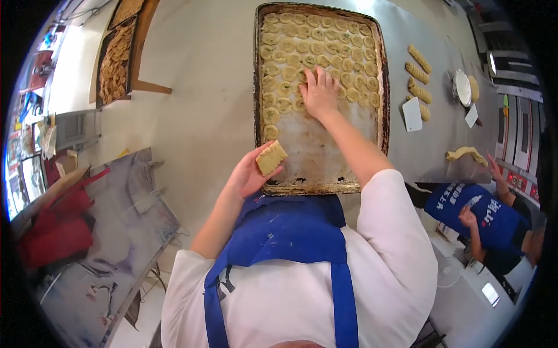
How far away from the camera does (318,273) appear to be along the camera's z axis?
19.2cm

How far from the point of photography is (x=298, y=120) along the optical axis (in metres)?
0.50

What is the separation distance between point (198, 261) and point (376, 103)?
0.65 meters

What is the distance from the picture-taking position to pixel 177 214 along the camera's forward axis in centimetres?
138.3

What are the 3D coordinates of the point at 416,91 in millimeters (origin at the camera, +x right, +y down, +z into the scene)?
(525, -308, 475)

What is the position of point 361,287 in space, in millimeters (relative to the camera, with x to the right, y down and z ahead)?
(95, 133, 157)

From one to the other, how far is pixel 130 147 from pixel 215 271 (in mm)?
1679

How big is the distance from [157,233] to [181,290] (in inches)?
47.56

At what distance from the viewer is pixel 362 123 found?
0.49 meters

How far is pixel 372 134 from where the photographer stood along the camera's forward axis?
505mm

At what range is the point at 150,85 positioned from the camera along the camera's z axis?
81.8 cm

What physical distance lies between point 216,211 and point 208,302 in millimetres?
223

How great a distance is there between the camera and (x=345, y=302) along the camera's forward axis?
0.489ft

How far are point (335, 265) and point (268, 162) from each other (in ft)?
0.97

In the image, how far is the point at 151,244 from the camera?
0.99 meters

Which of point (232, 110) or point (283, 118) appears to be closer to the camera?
point (283, 118)

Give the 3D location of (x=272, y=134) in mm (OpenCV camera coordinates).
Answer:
(-19, -109, 502)

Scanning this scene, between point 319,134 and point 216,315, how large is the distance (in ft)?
1.64

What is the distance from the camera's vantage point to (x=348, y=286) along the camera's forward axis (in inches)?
6.50
